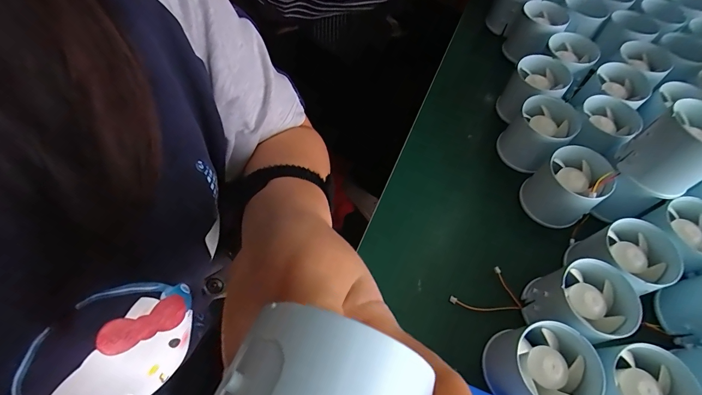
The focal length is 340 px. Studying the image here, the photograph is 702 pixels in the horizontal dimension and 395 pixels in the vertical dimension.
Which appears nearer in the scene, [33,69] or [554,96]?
[33,69]

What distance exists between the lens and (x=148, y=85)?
17.0 cm

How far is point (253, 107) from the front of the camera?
259 mm

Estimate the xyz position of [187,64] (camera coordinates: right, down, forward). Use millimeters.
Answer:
(-90, -74, 191)

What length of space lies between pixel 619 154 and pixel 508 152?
88 mm

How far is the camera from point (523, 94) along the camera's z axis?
0.33 m

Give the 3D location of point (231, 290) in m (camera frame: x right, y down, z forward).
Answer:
(-0.081, 0.063, 0.232)

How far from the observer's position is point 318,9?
38.4 centimetres

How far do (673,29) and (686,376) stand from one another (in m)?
0.39

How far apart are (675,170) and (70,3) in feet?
1.21

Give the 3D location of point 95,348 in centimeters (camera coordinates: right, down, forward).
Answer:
(-12.9, 7.6, 17.4)

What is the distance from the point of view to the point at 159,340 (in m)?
0.20

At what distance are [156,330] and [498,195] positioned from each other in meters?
0.34

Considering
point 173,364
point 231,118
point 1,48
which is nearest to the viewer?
point 1,48

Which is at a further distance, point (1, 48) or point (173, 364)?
point (173, 364)

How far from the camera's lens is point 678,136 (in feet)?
0.78

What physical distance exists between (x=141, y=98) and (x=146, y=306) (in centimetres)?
10.7

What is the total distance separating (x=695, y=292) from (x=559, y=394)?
0.15 metres

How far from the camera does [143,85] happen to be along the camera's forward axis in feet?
0.55

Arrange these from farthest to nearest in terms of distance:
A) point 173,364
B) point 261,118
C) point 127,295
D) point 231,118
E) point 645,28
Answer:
point 645,28
point 261,118
point 231,118
point 173,364
point 127,295

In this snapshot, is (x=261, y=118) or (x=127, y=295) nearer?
(x=127, y=295)

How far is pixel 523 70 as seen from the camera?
353mm

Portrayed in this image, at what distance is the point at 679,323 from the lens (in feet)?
0.84
